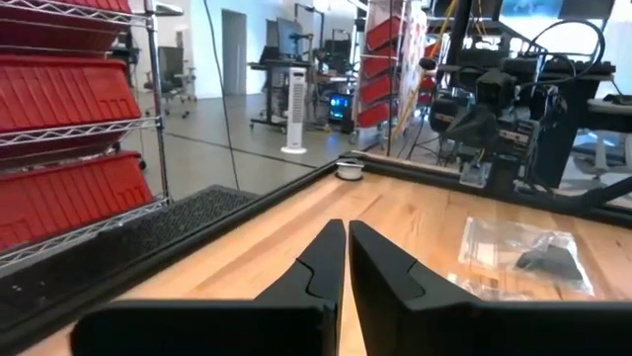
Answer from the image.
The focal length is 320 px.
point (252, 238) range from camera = 433 mm
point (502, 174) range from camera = 643 mm
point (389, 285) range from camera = 65 mm
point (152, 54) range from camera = 1087 mm
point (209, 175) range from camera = 2623 mm
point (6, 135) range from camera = 881 mm
